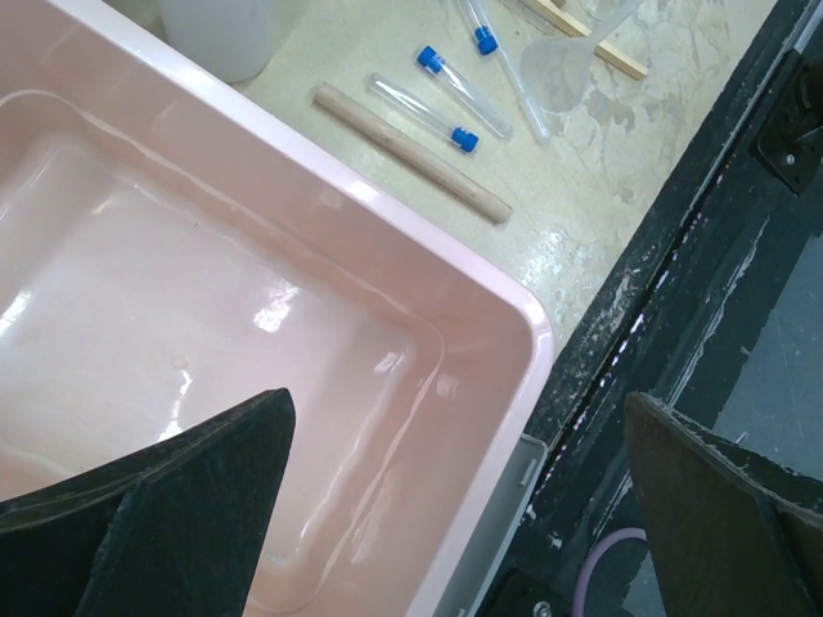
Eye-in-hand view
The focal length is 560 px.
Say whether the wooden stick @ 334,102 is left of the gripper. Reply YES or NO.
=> YES
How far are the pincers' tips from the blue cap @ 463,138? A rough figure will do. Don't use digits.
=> twenty-eight centimetres
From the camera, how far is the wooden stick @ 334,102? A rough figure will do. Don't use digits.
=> thirty-six centimetres
